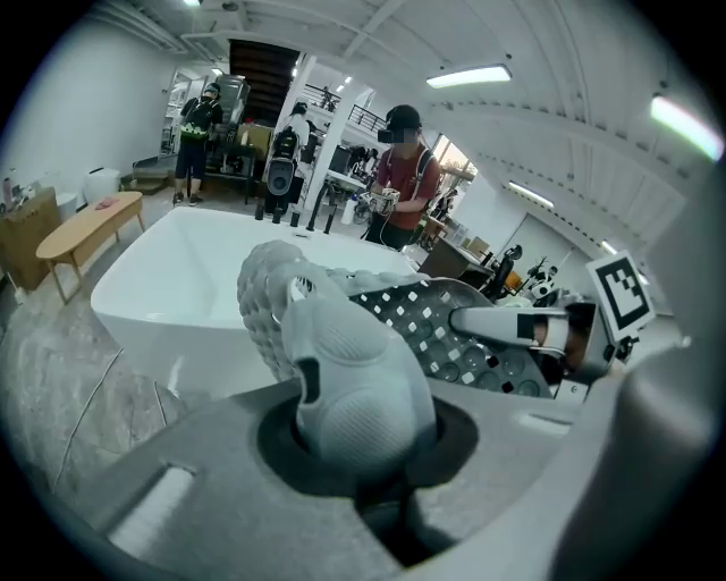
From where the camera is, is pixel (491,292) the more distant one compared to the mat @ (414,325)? Yes
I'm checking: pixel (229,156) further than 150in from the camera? No
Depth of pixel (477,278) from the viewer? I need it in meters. 1.897m
